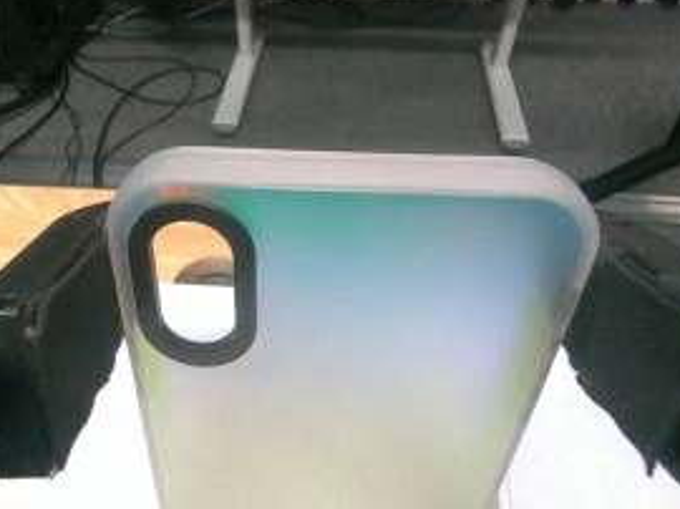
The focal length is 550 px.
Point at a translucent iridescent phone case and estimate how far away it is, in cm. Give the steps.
Pixel: (353, 346)
Opposite edges: (124, 327), (565, 327)
Size in pixels = 565 − 124 = 441 px
Physical size ≈ 6.4 cm
Depth = focal length × physical size / size in pixels = 550 × 6.4 / 441 = 8.0 cm
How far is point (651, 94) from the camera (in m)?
1.571
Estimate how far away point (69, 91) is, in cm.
162.2
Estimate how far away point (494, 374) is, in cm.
8.2
